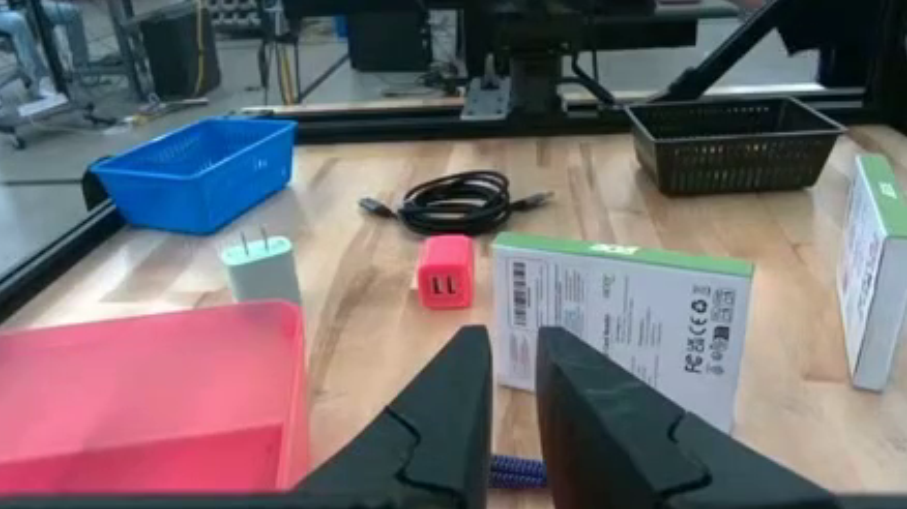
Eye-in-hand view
How far sideways must you move the gripper to be aligned with the pink bin @ (145,404)?
A. right: 0.180 meters B. left: 0.180 meters
B.
What forward distance along the gripper's pointing direction separates the fingertips from the pink bin @ (145,404)?
A. 0.641 meters B. 0.217 meters C. 0.373 meters
B.
Distance, please: fingertips to the box @ (883,232).
A. 0.156 meters B. 0.273 meters
B.
how about the pink bin @ (145,404), up or down from the gripper's centerline in the gripper cam?
A. up B. down
B.
